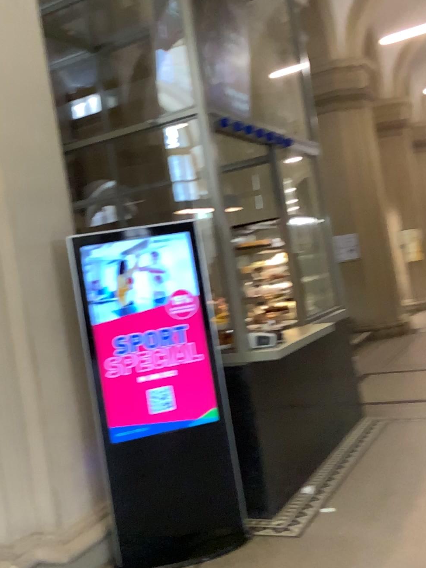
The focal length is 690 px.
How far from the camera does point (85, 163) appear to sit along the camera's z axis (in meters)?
4.84

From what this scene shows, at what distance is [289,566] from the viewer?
3.42 m

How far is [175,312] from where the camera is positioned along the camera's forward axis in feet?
12.8

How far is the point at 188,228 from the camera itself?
399 cm

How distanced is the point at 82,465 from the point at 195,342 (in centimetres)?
93

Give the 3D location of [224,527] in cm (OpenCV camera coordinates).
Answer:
(7, 138, 395)

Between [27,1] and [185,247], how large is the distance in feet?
5.66

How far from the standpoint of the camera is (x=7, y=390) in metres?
3.63

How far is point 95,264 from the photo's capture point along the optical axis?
12.4 ft

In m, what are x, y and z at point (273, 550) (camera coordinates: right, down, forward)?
(0.31, 1.39, 3.64)

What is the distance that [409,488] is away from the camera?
4209 mm

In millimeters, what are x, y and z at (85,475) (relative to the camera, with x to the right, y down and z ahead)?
(-709, 1060, 3802)

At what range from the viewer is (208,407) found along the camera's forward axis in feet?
13.0

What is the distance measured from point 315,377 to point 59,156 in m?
2.33

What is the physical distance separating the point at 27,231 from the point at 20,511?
1495 millimetres

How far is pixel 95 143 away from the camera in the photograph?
462 centimetres
